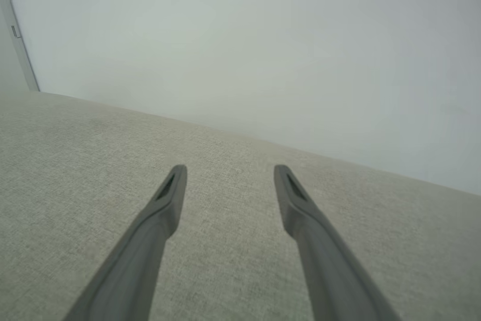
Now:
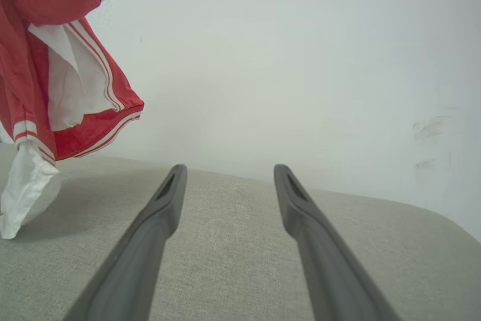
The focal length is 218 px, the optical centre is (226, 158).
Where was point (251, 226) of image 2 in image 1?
[340, 225]
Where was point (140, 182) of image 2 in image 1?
[175, 142]
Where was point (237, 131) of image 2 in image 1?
[300, 94]
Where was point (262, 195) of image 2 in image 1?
[346, 177]
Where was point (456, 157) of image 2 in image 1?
out of view
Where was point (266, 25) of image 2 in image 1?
out of view
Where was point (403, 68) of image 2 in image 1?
out of view
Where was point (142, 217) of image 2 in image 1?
on the gripper
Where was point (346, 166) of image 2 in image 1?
[448, 152]
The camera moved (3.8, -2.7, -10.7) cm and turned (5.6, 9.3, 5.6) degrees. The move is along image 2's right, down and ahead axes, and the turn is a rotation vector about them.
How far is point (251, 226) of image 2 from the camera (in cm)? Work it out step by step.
In image 1: (340, 225)
Lens distortion: small
With the camera's turn undone = (340, 225) rotated by (-5.6, -9.3, -5.6) degrees = (308, 234)
Disparity in x = 308 - 251 = 57 px
Pixels from centre = 308 - 226 = 82 px
Depth = (focal length * move right - pixels from centre * move ahead) / disparity = (218 * 3.8 - 82 * (-10.7)) / 57 = (828.4 - (-877.4)) / 57 = 1705.8 / 57 = 29.9 cm
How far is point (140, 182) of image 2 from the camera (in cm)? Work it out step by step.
In image 1: (175, 142)
Lens distortion: small
With the camera's turn undone = (175, 142) rotated by (-5.6, -9.3, -5.6) degrees = (136, 170)
Disparity in y = 170 - 182 = -12 px
Pixels from centre = 170 - 158 = 12 px
Depth = (focal length * move down - pixels from centre * move ahead) / disparity = (218 * (-2.7) - 12 * (-10.7)) / (-12) = (-588.6 - (-128.4)) / (-12) = -460.2 / (-12) = 38.4 cm
